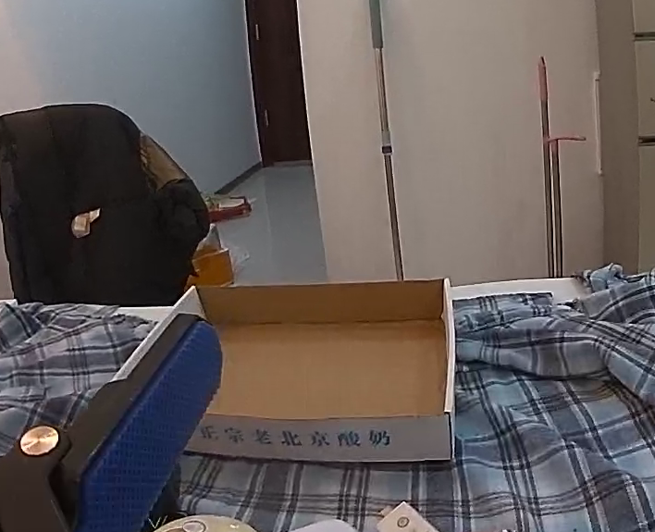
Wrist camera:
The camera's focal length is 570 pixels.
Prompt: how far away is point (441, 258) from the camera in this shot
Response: 1.89m

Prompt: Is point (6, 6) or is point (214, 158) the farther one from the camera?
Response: point (214, 158)

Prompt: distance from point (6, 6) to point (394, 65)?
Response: 1.64m

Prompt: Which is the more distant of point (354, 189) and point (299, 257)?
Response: point (299, 257)

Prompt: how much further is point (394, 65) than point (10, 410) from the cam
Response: 1.29m

